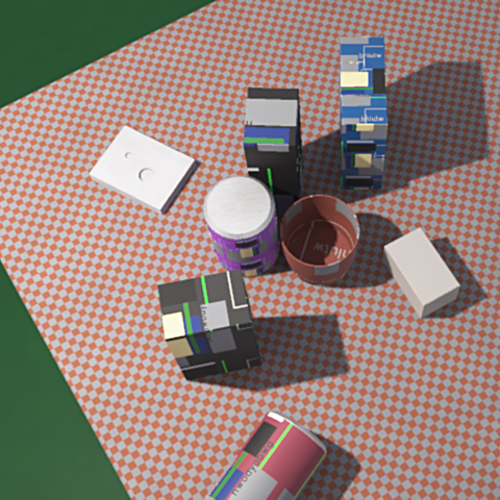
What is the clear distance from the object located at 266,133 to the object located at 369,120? 4.4cm
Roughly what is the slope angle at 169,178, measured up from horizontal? 0°
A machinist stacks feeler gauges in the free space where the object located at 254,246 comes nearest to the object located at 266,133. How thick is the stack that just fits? 0.5cm
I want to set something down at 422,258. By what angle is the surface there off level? 0°
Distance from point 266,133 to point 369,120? 11.1cm
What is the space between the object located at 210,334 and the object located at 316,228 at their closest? 6.2cm
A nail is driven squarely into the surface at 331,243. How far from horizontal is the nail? 90°
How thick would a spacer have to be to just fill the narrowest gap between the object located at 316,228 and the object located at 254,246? 0.5cm
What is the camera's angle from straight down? 24°
